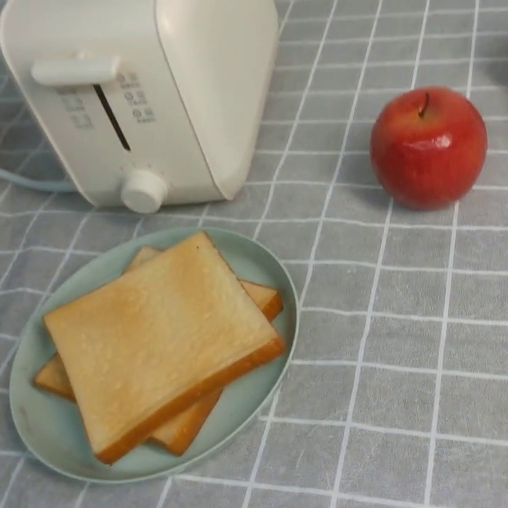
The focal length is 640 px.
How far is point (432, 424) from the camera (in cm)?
36.2
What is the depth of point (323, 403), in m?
0.38
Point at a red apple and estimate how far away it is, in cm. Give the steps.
Location: (428, 132)
Edges: (428, 87), (428, 209)
Apparent size = 209 − 87 = 122 px
Physical size ≈ 8.3 cm
Depth = focal length × physical size / apparent size = 640 × 8.3 / 122 = 43.5 cm
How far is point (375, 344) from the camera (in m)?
0.40
